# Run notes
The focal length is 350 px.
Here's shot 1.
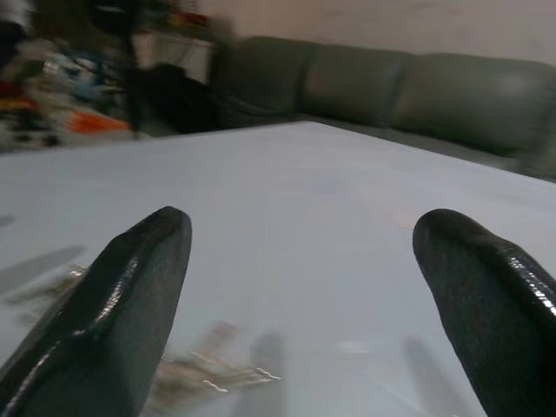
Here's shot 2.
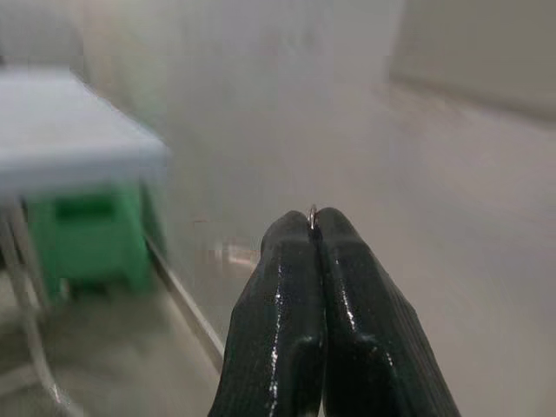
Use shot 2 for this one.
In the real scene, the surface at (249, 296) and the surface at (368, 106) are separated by 361 mm, point to point.
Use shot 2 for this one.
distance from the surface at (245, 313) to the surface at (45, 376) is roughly 977 mm
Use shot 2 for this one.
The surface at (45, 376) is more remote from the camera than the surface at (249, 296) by 733 mm.
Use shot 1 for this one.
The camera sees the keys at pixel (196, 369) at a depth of 170 mm.
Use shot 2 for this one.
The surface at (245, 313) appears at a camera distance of 63 mm.
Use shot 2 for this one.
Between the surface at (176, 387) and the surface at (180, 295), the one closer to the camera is the surface at (176, 387).
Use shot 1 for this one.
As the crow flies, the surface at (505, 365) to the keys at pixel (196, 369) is 142 mm.
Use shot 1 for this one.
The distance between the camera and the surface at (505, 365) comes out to 66 mm.
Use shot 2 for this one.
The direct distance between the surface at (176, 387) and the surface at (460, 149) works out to 875 mm.
